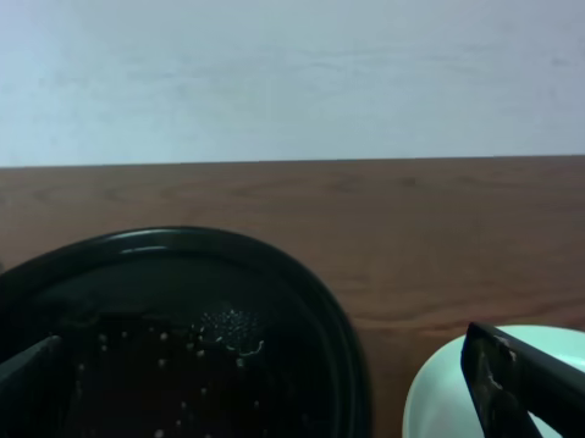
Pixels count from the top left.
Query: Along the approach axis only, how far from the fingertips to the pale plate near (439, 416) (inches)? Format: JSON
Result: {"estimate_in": 3.8}
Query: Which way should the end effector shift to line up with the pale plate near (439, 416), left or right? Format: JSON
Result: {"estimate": "right"}
